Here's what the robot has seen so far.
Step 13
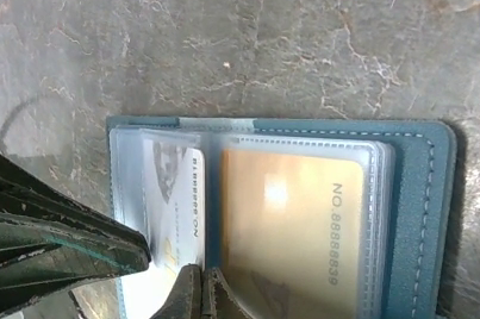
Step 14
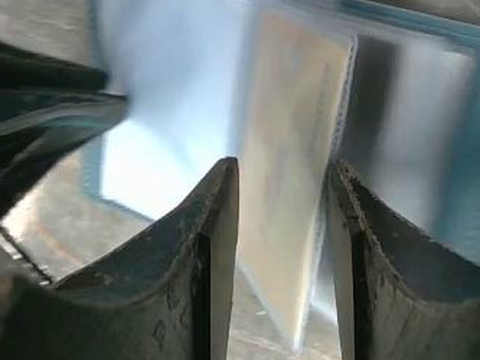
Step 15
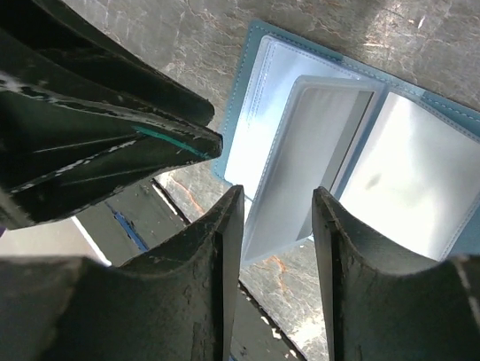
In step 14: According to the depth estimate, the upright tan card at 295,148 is 6.4 in from the camera.
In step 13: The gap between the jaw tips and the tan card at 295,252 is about 1.5 in.
